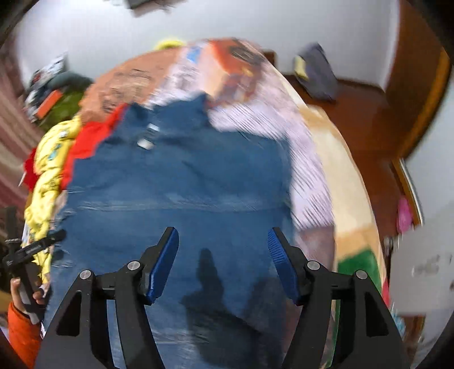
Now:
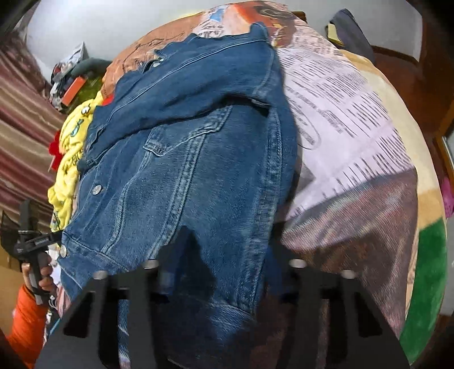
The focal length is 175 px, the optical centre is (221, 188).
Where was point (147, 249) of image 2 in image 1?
hidden
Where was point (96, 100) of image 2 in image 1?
[73, 124]
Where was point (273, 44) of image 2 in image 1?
[241, 99]
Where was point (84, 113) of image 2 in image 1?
[61, 138]
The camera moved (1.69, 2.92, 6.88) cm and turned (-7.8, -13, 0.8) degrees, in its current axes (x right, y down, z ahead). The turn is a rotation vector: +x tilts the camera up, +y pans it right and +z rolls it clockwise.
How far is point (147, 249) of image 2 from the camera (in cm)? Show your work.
Match in image 1: hidden, so can't triangulate
Depth by eye ≈ 12.0 cm
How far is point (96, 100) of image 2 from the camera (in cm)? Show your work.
Match in image 1: (73, 124)
Lens distortion: too large to triangulate
Depth by eye ≈ 48.7 cm
